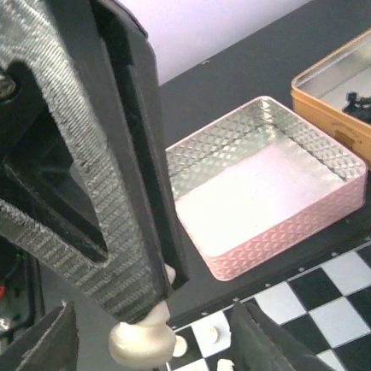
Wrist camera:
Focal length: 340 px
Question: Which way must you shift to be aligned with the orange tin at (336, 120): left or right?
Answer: Right.

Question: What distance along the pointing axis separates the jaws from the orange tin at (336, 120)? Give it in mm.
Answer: 290 mm.

